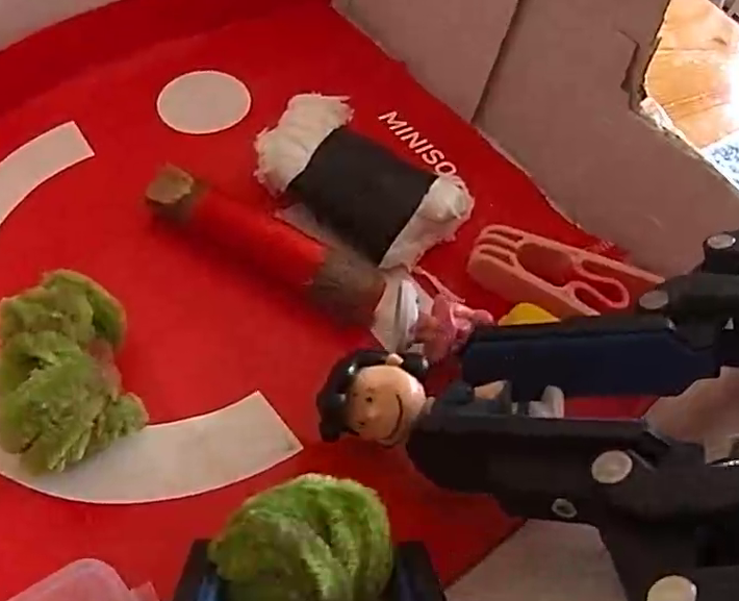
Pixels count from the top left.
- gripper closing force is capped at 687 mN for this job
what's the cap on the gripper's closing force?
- 687 mN
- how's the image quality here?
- it's a bit soft and grainy, with a very bright patch in the top right corner.
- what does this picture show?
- a dark gripper reaches in from the right around a small toy figure, over a red surface scattered with fuzzy green bundles, rolled-up items and other little things.
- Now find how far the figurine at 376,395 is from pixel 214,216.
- Around 72mm.
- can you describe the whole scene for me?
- a red surface with white shapes and the word miniso on it holds a red and brown roll, a white roll with a black band, and a fuzzy green bundle on the left. another green bundle sits at the bottom in something dark, and black gripper jaws come in from the right around a smiling figure with black hair. pale, cardboard-like walls stand behind, with a ragged opening at the top right.
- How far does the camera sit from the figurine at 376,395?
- Around 133mm.
